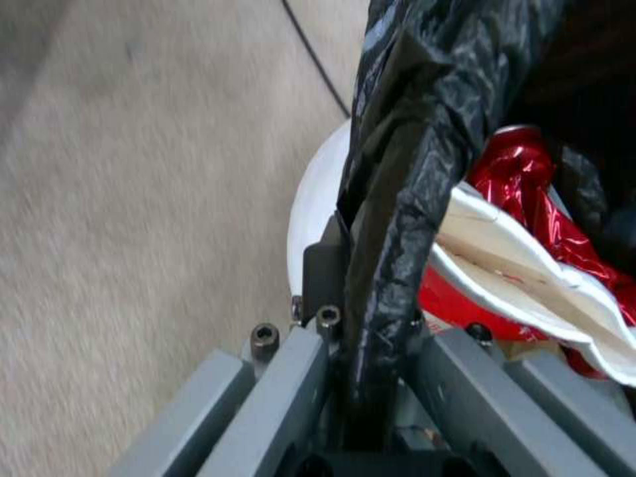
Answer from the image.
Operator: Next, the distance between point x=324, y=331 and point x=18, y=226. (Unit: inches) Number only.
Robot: 15.6
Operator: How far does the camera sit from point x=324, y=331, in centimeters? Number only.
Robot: 9.7
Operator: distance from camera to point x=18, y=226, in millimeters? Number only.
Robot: 333
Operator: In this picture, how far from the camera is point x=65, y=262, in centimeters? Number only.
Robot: 34.3
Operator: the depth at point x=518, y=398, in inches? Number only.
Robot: 2.7
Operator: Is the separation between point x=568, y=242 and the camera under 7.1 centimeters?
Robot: nope
